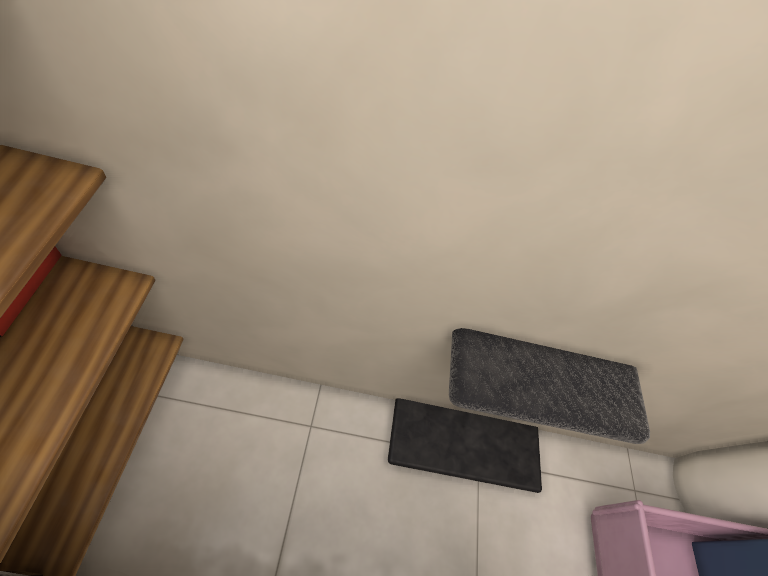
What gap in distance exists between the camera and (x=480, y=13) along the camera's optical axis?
0.468 metres

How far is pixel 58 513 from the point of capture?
1041mm

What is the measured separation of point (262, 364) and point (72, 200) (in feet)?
2.758

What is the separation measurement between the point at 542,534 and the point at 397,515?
19.46 inches

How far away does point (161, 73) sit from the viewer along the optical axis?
1.919ft

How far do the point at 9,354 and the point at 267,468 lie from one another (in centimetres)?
75.6

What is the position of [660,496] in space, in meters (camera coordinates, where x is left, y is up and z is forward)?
(-1.014, -0.765, 1.540)

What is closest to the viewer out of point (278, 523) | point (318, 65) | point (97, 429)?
point (318, 65)

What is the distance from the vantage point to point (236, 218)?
819mm

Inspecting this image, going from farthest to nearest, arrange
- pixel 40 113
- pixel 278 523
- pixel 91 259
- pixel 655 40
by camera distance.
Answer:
pixel 278 523, pixel 91 259, pixel 40 113, pixel 655 40

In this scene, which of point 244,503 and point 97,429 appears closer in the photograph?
point 97,429

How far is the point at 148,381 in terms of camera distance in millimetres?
1246

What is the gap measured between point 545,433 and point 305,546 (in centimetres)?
93.4

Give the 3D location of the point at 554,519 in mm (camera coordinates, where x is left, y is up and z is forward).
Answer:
(-579, -786, 1426)

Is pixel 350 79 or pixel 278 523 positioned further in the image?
pixel 278 523

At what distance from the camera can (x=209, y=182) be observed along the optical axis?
0.748m

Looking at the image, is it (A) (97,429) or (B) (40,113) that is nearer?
(B) (40,113)

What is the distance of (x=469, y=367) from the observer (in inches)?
38.78

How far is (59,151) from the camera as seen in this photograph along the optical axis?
73.8 centimetres

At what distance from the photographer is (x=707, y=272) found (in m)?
0.757

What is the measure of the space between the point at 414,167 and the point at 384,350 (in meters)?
0.667

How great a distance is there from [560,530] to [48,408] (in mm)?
1503

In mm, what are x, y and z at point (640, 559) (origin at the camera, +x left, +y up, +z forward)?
(-724, -766, 1184)
